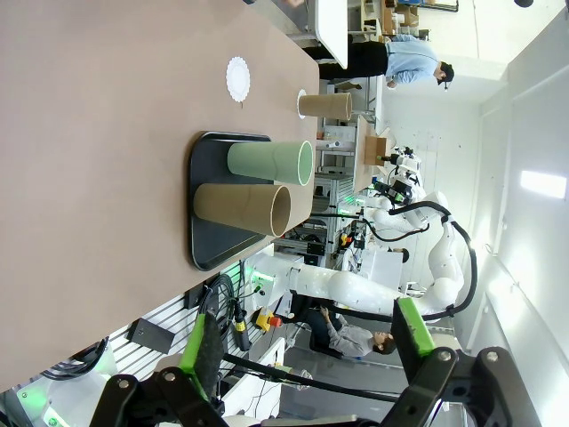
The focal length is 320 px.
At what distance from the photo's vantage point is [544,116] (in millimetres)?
2578

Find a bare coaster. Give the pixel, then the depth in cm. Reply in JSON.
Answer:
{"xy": [238, 77], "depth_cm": 63.5}

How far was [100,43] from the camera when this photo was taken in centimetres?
31.7

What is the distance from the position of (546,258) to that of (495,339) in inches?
53.86

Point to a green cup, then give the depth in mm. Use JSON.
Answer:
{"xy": [267, 162], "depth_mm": 603}

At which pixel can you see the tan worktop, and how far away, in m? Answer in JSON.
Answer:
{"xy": [98, 178], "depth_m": 0.362}

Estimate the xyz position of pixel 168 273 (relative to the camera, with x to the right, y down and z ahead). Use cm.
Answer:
(-19.7, 9.6, 52.0)

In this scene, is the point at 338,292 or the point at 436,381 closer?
the point at 436,381

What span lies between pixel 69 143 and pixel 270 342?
120.9cm

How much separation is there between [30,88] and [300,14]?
11.406 ft

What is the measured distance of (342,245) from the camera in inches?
105.35

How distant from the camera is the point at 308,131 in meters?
1.104

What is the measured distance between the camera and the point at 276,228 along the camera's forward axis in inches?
21.63

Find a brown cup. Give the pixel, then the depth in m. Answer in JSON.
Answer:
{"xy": [238, 205], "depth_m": 0.513}

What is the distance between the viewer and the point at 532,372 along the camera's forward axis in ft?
7.369

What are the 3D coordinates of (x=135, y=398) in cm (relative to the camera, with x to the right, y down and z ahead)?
(-4.8, 5.9, 8.5)

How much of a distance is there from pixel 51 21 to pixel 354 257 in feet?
8.915

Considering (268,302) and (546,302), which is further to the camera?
(546,302)

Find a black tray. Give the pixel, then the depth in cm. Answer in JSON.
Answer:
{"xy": [209, 252], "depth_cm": 62.8}

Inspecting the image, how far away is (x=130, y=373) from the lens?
1.999 feet

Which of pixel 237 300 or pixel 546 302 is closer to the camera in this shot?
pixel 237 300

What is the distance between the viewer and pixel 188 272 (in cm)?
57.2
